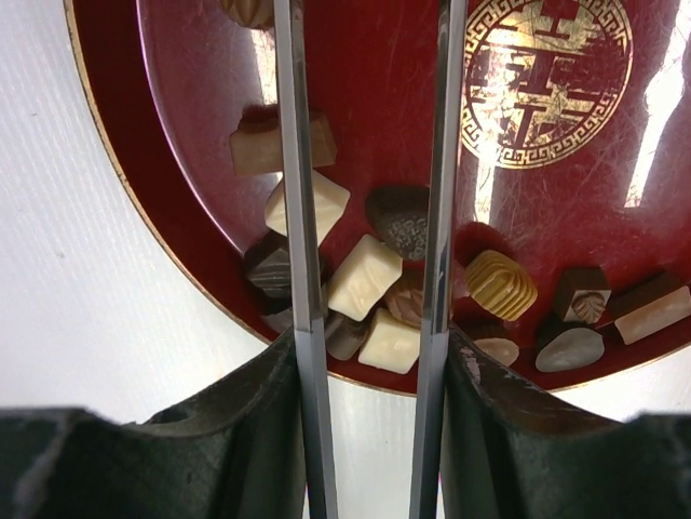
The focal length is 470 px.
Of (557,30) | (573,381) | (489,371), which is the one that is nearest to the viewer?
(489,371)

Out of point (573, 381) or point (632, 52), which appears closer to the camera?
point (632, 52)

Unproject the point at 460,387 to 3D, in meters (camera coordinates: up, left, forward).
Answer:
(-0.024, -0.022, 0.088)

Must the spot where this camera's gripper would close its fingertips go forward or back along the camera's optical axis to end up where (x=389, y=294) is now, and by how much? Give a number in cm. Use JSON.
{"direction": "forward", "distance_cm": 5.9}

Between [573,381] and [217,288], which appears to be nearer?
[217,288]

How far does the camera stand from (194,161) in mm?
185

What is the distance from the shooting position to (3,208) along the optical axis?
0.20 meters

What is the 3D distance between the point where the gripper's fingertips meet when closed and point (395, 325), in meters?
0.07

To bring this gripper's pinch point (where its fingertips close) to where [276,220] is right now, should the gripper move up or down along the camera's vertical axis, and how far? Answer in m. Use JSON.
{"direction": "up", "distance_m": 0.034}

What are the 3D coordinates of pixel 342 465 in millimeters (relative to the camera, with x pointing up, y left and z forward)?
(-136, 1, 308)

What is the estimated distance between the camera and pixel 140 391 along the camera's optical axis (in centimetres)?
26.3

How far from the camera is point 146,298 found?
0.23 meters

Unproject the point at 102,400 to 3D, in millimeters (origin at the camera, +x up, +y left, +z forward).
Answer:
(-78, 134, 266)

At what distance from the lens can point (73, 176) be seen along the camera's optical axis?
192 millimetres

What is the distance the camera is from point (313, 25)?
0.16m

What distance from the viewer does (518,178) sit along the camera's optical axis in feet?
0.62

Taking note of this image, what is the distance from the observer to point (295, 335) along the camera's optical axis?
4.58 inches

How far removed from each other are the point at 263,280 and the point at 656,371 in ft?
0.78

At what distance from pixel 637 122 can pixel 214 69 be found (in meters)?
0.16

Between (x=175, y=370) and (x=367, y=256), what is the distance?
130 mm

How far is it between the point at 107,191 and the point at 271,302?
3.14 inches

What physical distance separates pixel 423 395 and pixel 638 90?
148 millimetres

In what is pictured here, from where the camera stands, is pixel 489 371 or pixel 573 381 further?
pixel 573 381

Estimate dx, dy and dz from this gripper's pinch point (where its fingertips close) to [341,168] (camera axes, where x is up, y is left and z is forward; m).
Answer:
(0.056, 0.010, 0.038)

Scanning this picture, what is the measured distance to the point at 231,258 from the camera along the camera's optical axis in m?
0.20

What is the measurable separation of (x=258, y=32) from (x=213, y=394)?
12.6cm

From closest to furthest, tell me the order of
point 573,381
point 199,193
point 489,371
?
point 489,371
point 199,193
point 573,381
